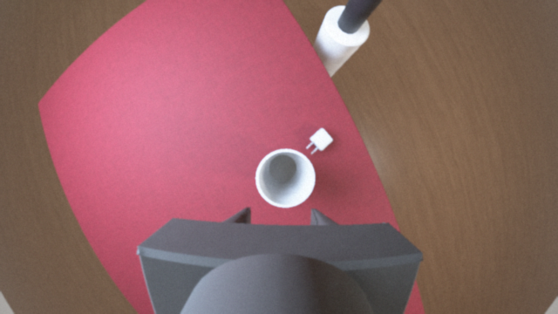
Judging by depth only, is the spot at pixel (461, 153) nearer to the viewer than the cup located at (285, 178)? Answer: no
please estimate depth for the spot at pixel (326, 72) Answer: 41.0 centimetres from the camera.
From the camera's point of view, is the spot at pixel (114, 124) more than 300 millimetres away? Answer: yes
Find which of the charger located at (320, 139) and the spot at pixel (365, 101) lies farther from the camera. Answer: The spot at pixel (365, 101) is further away.
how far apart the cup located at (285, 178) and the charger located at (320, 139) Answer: Roughly 9.3 centimetres.
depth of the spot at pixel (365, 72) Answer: Around 104.7 centimetres.
